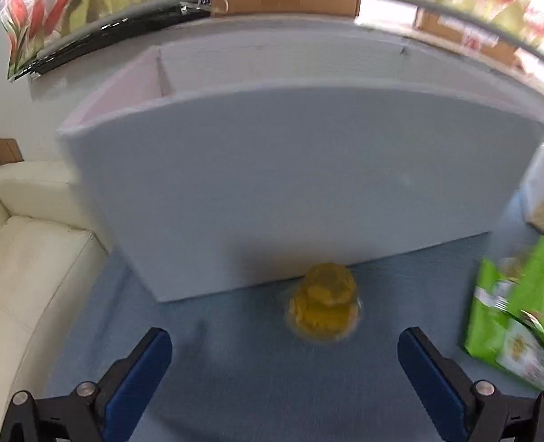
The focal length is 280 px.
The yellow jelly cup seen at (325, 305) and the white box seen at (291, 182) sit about 0.066m from each other.
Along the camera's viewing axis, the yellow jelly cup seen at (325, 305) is 0.136m out.
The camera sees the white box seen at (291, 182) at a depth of 0.114m.
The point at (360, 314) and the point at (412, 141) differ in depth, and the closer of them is the point at (412, 141).
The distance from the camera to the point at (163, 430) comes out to 0.104m.
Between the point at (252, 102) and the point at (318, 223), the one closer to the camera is the point at (252, 102).
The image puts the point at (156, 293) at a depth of 0.152m.
